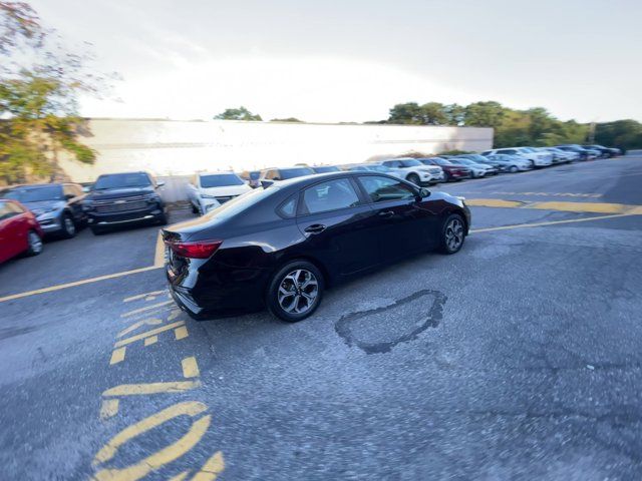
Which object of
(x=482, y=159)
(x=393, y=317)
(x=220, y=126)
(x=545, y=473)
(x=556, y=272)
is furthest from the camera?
(x=220, y=126)

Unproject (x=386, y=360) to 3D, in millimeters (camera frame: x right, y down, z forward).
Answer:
(570, 1041, 2811)

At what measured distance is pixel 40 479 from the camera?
197 cm

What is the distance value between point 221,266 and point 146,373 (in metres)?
1.14

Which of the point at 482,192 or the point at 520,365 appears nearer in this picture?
the point at 520,365

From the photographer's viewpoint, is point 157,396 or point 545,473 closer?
point 545,473

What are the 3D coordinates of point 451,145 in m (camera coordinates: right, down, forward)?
(17.64, -12.77, 43.62)

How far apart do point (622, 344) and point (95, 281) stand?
6.96 m

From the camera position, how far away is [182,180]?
56.1 ft

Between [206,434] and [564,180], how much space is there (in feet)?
58.1

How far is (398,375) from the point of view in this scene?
8.60 feet

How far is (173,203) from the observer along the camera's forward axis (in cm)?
1650

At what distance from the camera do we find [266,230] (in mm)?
3424

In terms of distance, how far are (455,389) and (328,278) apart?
72.1 inches

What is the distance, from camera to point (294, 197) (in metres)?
3.80

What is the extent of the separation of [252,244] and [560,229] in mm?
6482

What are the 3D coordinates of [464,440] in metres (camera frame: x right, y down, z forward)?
(0.89, 1.24, 2.01)

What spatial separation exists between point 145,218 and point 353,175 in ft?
24.6

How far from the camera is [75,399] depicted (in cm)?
265

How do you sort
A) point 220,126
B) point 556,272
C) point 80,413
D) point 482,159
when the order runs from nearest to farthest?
point 80,413 < point 556,272 < point 482,159 < point 220,126

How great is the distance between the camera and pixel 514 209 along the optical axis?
897cm

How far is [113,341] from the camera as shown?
348cm

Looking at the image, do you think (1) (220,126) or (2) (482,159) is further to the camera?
(1) (220,126)
